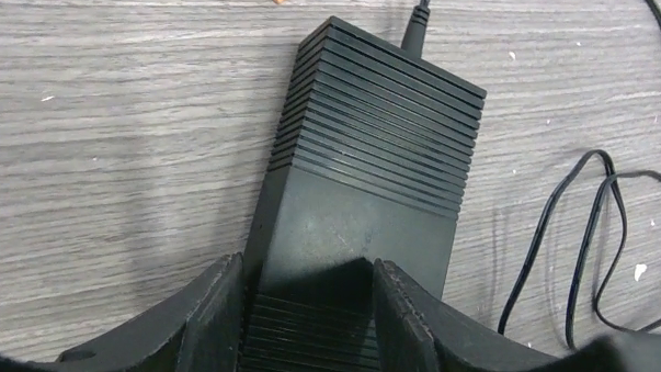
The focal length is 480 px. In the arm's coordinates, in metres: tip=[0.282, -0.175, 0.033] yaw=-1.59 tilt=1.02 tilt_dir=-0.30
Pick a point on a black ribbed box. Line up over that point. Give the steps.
Black ribbed box: pixel (363, 187)
Spot straight below the gripper: (308, 269)
Error right in the picture ≈ 0.014 m
Error up in the picture ≈ 0.026 m
Picture right, in the arm's axes = (cos(yaw), sin(yaw)) = (cos(-1.59), sin(-1.59)) = (-0.019, -1.000)
Picture up, in the arm's axes = (-sin(yaw), cos(yaw)) = (1.000, -0.019)
Move = error right × picture right + error up × picture up = 0.014 × (-0.019, -1.000) + 0.026 × (1.000, -0.019) = (0.026, -0.014) m
Target = tip + move = (0.282, -0.175) + (0.026, -0.014) = (0.308, -0.189) m
Distance to move = √(0.026² + (-0.014)²) = 0.030 m
Lined up before the move (within 0.02 m)? 0.030 ≥ 0.02, so no
